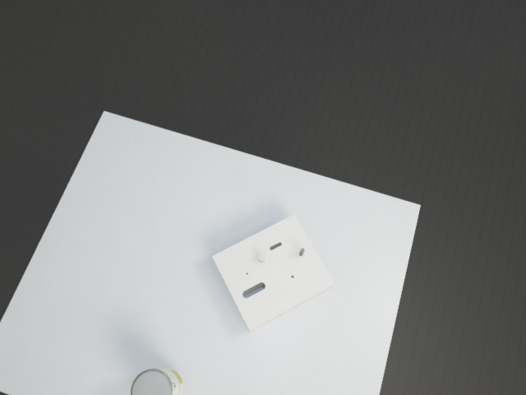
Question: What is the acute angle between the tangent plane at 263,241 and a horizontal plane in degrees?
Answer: 0°

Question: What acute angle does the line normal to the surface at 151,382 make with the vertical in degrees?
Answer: 0°

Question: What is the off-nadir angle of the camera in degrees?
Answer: 20°

